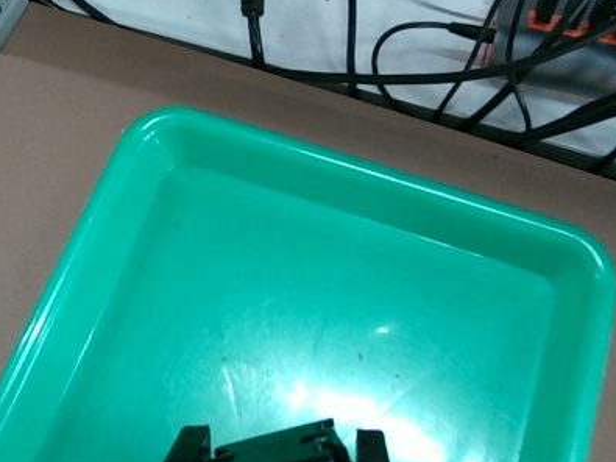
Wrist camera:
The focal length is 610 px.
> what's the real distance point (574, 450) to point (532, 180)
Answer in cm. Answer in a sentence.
A straight line from point (574, 450) to point (532, 180) would be 13.9 cm long.
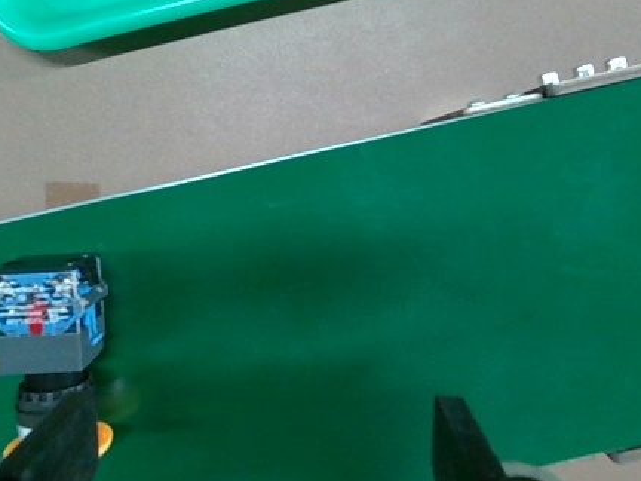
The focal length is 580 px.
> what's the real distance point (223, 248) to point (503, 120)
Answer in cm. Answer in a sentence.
A straight line from point (223, 248) to point (503, 120) would be 12.2 cm long.
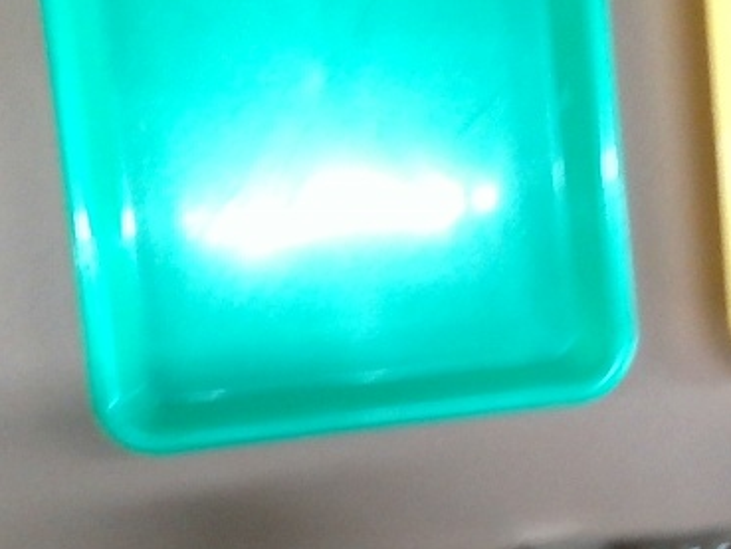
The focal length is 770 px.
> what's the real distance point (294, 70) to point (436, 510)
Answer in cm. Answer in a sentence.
A straight line from point (294, 70) to point (436, 510) would be 22.6 cm long.
